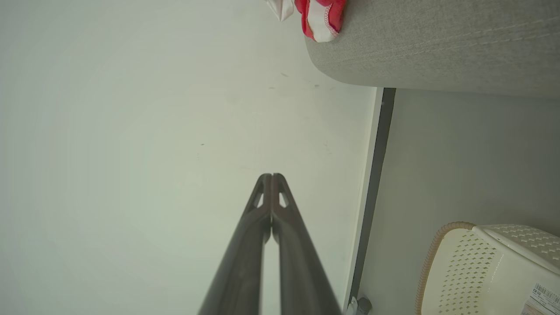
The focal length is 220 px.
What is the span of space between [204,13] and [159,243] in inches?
27.57

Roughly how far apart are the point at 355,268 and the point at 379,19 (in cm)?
95.4

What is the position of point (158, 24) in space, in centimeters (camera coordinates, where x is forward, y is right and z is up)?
(48.9, -28.1, 34.2)

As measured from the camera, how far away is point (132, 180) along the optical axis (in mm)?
629

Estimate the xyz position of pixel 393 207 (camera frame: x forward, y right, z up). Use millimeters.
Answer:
(725, 381, -115)

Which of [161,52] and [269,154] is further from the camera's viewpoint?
[269,154]

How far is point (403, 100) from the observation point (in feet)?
2.06

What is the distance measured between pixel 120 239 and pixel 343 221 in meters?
0.78

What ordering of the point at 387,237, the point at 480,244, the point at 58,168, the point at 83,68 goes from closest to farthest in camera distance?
the point at 480,244, the point at 83,68, the point at 58,168, the point at 387,237

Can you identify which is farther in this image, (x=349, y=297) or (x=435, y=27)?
(x=349, y=297)

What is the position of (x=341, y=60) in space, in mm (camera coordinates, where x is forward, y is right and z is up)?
(313, 89, 163)

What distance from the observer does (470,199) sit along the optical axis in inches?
18.12

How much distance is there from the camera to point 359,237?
2.816 ft

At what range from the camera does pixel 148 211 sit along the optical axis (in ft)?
2.23

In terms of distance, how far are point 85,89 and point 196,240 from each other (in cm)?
53.7

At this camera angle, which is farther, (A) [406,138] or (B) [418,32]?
(A) [406,138]

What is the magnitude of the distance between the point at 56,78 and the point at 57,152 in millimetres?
194

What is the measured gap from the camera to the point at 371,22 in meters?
0.21

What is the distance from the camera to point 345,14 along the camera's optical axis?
239 mm

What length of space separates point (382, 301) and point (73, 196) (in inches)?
43.78

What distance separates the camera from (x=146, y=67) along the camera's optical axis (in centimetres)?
52.0

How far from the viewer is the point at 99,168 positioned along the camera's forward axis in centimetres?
59.7

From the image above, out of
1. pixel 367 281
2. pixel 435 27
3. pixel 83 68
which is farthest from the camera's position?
pixel 367 281
